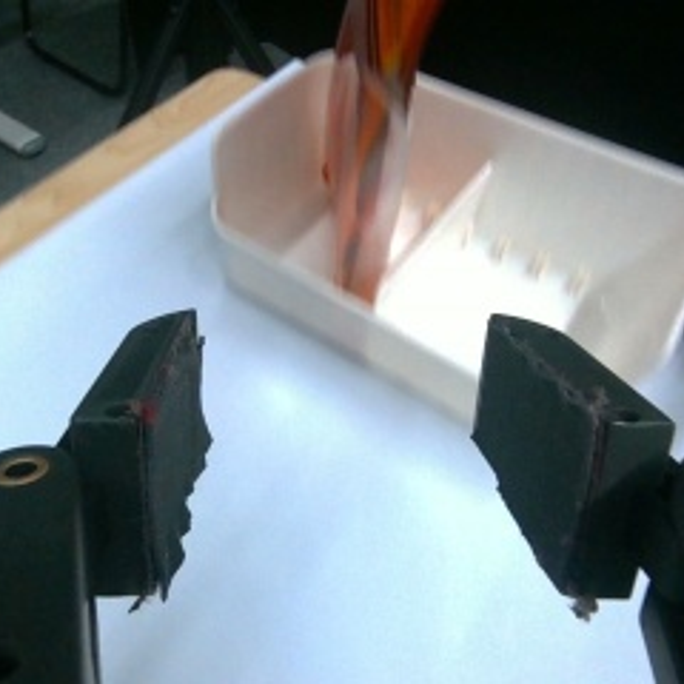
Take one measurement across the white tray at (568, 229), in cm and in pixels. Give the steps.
Physical span: about 24.1 cm
Opposite edges: (214, 162), (679, 333)
Span in the image = sqrt((679 - 214)^2 + (333 - 162)^2) = 495 px
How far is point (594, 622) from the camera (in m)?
0.265
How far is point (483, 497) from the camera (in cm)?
29.9
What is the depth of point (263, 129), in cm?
36.1
